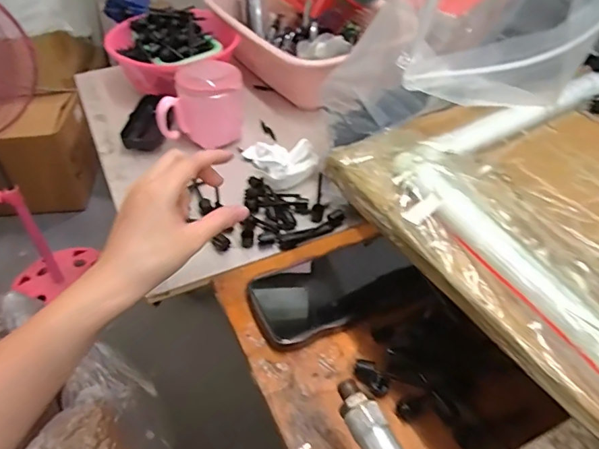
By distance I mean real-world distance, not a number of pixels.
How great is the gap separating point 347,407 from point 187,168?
8.25 inches

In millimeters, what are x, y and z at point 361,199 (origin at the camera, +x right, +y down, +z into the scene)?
(45, -18, 349)

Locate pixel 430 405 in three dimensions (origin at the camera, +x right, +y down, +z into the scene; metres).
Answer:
(0.099, 0.138, 0.365)

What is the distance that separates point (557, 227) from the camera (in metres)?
0.315

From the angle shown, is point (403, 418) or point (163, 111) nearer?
point (403, 418)

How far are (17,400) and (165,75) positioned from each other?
440 mm

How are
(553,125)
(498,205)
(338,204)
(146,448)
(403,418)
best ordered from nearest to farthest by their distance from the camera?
(498,205) < (403,418) < (553,125) < (338,204) < (146,448)

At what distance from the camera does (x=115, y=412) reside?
61.5 cm

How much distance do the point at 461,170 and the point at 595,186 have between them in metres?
0.096

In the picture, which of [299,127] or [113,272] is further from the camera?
[299,127]

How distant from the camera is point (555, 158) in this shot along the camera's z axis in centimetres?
36.9

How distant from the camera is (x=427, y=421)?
357mm

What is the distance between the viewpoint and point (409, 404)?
1.202 ft

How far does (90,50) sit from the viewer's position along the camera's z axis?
156.0 cm

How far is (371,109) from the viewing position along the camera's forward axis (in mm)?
468

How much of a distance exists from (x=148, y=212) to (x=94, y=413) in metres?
0.398

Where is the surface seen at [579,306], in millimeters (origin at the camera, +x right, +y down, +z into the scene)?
(145, 43, 255)

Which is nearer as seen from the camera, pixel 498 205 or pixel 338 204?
pixel 498 205

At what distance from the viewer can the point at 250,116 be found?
635 mm

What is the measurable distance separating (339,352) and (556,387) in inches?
7.28

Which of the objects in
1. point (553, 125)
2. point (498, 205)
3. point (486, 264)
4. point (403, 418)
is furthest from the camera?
point (553, 125)

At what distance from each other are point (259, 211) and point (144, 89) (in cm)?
30.6

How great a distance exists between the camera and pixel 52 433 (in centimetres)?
58.7
